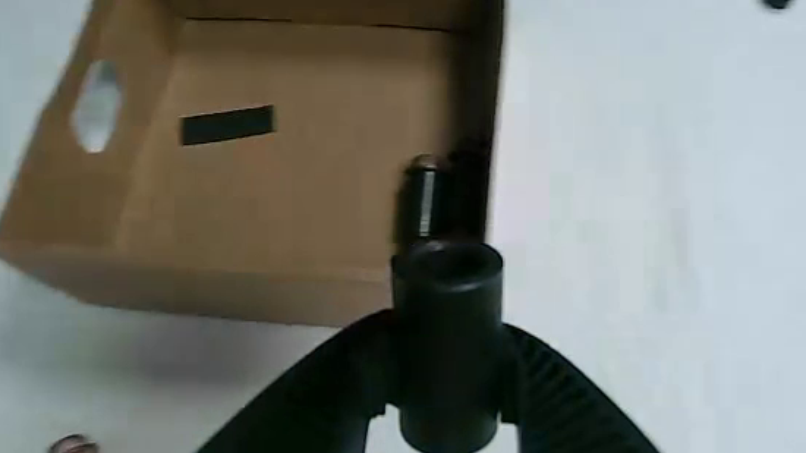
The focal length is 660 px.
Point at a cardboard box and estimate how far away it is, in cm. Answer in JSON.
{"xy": [353, 37], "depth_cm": 36.6}
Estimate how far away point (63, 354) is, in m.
0.297
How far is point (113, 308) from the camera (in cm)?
30.5
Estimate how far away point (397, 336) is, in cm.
12.9
